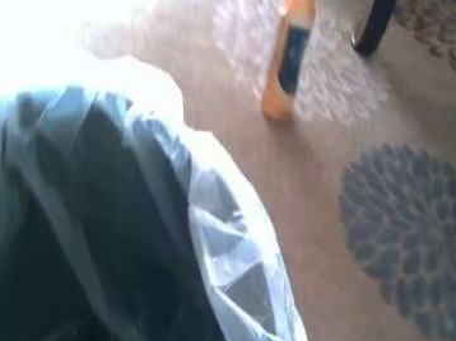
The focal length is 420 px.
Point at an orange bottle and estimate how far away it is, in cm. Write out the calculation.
Position in the image: (284, 42)
Edges: (275, 39), (306, 46)
Apparent size = √((306 − 275)² + (46 − 39)²) = 32 px
True size ≈ 5.5 cm
Depth = focal length × true size / apparent size = 420 × 5.5 / 32 = 72.2 cm
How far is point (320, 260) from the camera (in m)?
0.65
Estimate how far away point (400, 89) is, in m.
0.98
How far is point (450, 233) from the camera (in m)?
0.74
